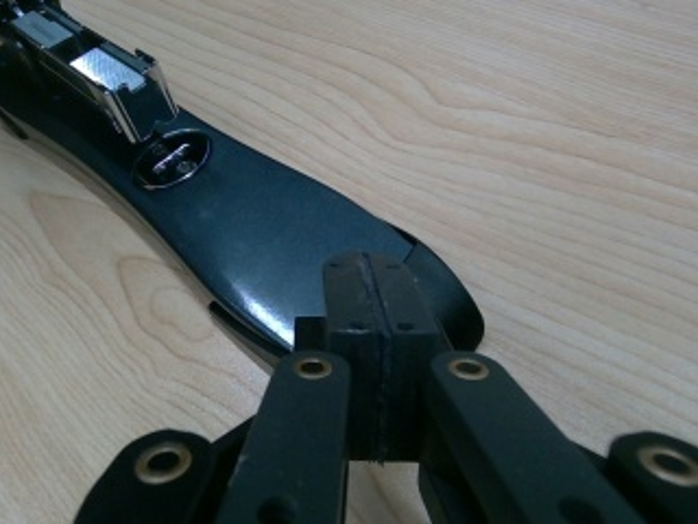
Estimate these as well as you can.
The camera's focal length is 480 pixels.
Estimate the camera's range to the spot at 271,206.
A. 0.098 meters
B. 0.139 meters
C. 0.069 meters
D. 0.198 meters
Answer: B
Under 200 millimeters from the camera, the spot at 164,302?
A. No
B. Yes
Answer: B
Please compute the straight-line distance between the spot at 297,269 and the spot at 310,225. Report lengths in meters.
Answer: 0.015 meters.
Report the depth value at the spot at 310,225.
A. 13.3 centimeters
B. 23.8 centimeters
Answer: A
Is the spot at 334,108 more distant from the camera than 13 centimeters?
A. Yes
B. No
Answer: A
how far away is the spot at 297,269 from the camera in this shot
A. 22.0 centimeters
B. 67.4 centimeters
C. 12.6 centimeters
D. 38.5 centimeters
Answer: C
